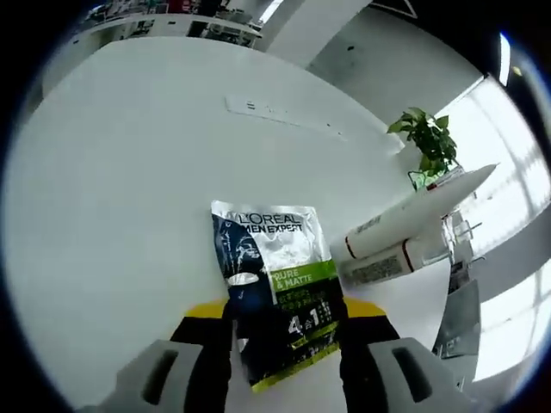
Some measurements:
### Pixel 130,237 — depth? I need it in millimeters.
The camera is 99 millimeters from pixel 130,237.

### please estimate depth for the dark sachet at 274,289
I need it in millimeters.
134 millimeters.

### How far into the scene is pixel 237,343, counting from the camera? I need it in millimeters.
I'd estimate 105 millimeters.

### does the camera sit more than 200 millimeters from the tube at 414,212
no

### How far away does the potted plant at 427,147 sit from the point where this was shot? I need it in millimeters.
Approximately 603 millimeters.

